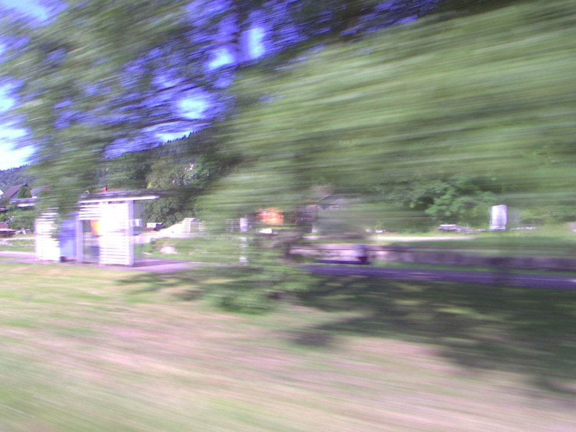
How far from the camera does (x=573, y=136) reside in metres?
2.51

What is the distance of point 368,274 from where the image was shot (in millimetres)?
13191

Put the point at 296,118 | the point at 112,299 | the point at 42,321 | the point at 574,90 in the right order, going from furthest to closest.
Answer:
the point at 112,299
the point at 42,321
the point at 296,118
the point at 574,90

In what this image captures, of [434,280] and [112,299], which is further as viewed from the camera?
[434,280]

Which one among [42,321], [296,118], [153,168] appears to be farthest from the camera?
[153,168]

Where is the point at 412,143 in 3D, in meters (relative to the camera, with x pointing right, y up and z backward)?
(0.86, 0.49, -3.14)

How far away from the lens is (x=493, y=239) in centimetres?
233

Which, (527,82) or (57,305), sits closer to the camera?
(527,82)

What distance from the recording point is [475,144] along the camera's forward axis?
2.43 meters

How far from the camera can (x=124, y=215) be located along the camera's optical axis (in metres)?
15.7

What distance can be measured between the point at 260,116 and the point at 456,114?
1674mm

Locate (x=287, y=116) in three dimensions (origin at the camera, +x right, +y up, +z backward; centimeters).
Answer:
(-1, 79, -356)

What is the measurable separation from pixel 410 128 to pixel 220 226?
2433 millimetres

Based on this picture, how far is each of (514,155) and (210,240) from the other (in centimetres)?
293

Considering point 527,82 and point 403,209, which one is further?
point 403,209

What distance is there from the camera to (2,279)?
14.3 m

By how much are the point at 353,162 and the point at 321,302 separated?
700cm

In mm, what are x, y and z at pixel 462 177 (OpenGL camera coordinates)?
(884, 188, -2317)

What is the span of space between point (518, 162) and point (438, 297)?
8.61m

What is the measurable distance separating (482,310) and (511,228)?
25.5 feet

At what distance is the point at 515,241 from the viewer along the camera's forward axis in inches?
86.6

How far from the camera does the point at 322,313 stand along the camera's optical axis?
27.7 ft

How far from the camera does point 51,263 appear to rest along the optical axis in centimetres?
1727
